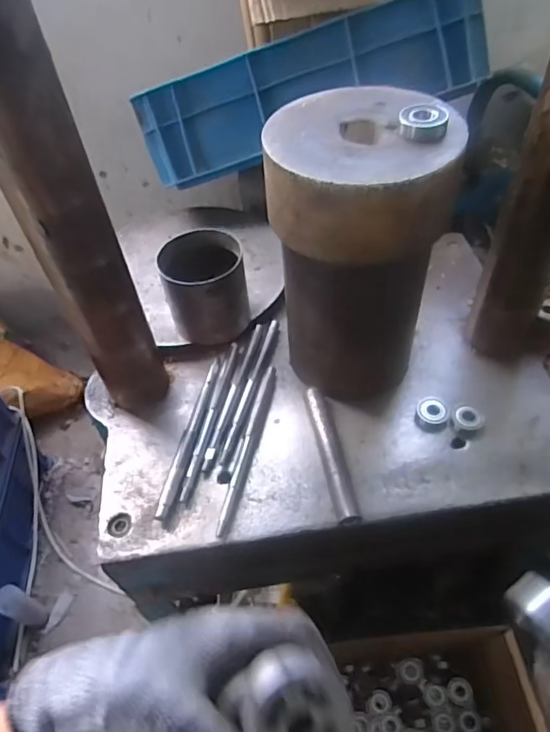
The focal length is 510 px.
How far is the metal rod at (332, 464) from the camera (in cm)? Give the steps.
Endpoints: (314, 387), (350, 523)
Actual size ≈ 13.1 cm
Apparent size = √((350 - 314)² + (523 - 387)²) = 141 px
Depth = focal length · actual size / apparent size = 510 · 13.1 / 141 = 47.4 cm
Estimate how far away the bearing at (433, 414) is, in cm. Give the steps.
Endpoints: (431, 397), (431, 431)
Actual size ≈ 3.4 cm
Apparent size = 431 - 397 = 34 px
Depth = focal length · actual size / apparent size = 510 · 3.4 / 34 = 51.0 cm
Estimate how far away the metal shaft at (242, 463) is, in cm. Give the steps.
Endpoints: (273, 366), (218, 539)
Actual size ≈ 17.7 cm
Apparent size = √((273 - 218)² + (539 - 366)²) = 182 px
Depth = focal length · actual size / apparent size = 510 · 17.7 / 182 = 49.6 cm
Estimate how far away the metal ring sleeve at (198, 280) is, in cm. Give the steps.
Endpoints: (203, 229), (204, 346)
Actual size ≈ 12.7 cm
Apparent size = √((204 - 203)² + (346 - 229)²) = 117 px
Depth = focal length · actual size / apparent size = 510 · 12.7 / 117 = 55.4 cm
